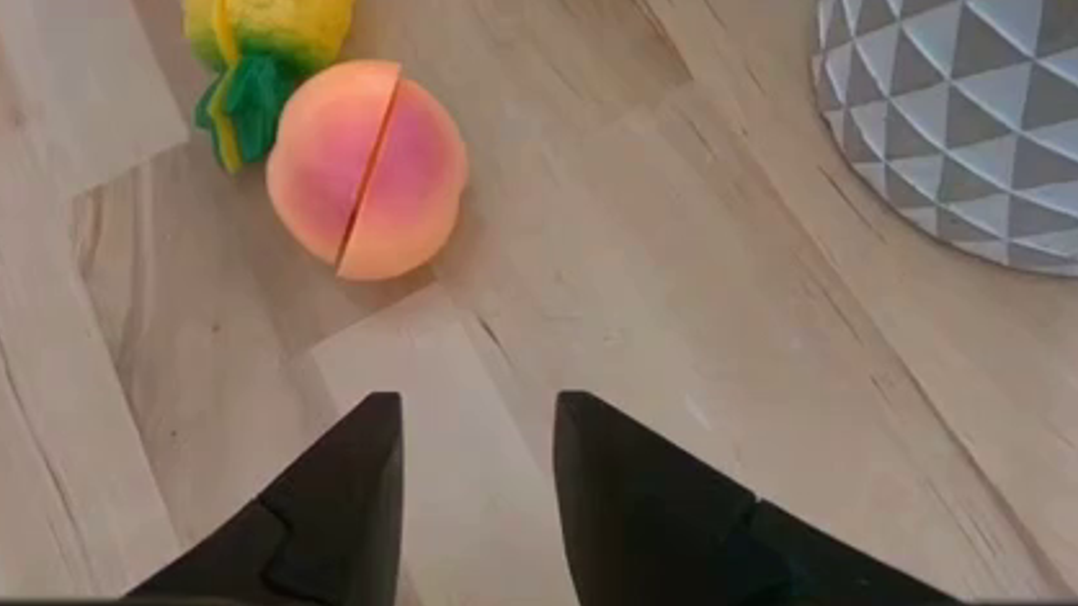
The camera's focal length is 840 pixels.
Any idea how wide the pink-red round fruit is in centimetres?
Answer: approximately 5.1cm
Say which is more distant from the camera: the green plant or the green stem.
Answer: the green stem
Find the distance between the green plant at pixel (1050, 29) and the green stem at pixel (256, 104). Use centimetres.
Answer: approximately 17.9cm
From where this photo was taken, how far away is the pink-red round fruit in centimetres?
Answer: approximately 19.7cm
